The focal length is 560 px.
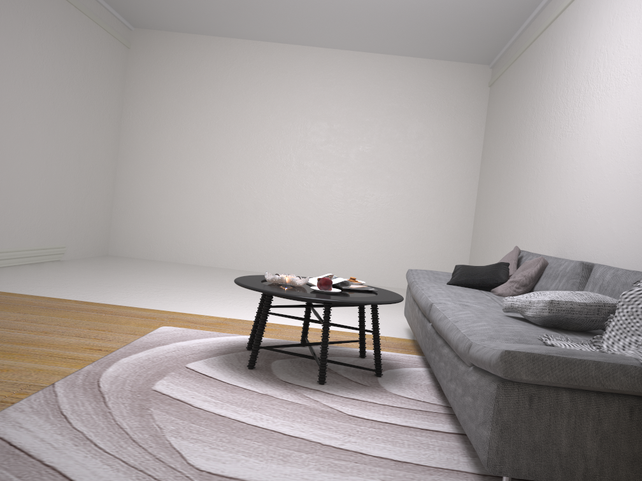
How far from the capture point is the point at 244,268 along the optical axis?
8.01m

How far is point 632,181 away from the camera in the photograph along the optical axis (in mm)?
3332

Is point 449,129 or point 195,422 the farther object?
point 449,129

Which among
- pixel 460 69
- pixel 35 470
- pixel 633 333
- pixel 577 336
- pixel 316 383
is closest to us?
pixel 35 470

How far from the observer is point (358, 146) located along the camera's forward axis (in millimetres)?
7862

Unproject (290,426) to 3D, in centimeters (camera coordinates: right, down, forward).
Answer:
(-12, 72, 218)

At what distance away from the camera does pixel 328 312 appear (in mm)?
2815

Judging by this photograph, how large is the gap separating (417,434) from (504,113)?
5.35 meters

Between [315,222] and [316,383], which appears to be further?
[315,222]

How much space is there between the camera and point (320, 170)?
25.9 feet

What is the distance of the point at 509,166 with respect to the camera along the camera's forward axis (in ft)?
20.3

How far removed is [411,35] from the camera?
22.8 feet

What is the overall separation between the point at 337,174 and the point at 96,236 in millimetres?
3370

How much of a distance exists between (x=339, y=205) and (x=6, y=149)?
13.3ft

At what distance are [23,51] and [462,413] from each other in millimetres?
5583

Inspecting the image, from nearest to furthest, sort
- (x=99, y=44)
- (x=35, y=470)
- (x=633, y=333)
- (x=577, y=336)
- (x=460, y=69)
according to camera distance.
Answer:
(x=35, y=470) < (x=633, y=333) < (x=577, y=336) < (x=99, y=44) < (x=460, y=69)

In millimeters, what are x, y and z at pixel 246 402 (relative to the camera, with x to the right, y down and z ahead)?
(-316, 686, 2402)

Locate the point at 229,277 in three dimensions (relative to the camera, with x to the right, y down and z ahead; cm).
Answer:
(-113, 45, 702)

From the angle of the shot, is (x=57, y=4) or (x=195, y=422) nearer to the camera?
(x=195, y=422)

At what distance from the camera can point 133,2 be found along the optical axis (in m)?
6.97

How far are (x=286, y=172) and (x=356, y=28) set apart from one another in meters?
2.15

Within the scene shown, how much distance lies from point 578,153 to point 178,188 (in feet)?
18.1

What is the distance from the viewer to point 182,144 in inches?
316
